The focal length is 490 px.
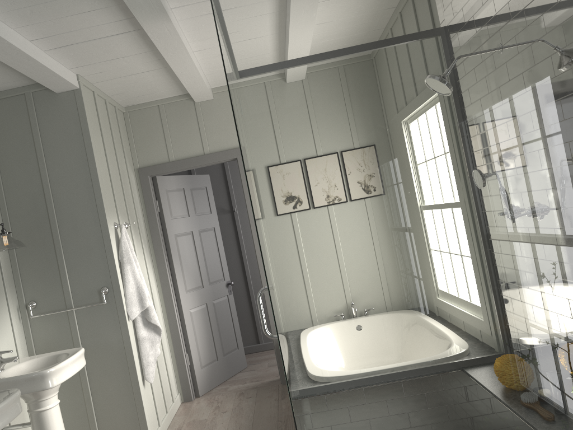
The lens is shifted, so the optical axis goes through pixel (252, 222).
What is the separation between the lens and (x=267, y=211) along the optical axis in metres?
1.64

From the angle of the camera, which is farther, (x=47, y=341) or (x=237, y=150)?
(x=237, y=150)

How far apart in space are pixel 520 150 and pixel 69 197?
295 centimetres

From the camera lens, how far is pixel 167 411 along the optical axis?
161 inches

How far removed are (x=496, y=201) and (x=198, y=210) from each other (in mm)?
3699

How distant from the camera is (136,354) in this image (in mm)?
3606

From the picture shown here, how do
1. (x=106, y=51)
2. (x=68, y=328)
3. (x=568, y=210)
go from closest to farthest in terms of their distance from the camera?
(x=568, y=210)
(x=106, y=51)
(x=68, y=328)

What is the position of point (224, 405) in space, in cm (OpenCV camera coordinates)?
(-24, 158, 428)

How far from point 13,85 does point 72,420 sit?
2.44 m

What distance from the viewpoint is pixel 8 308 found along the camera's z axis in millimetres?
3448

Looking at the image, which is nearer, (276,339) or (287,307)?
(287,307)

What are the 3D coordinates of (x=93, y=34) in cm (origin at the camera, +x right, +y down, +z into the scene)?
(-95, -113, 297)

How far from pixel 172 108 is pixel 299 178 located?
3197mm

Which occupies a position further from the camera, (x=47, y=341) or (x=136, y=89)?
(x=136, y=89)

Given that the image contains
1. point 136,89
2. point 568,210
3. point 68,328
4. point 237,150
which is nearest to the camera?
point 568,210

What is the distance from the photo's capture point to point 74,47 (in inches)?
122

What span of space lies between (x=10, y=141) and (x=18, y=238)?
2.32 feet

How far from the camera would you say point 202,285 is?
4.91 metres

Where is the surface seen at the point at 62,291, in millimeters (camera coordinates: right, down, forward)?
(-1374, 501, 3584)

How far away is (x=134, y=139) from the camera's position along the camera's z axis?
4.59m

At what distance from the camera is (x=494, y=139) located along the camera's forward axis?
1.60 meters

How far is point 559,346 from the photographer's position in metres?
1.59

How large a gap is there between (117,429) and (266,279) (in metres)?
2.54
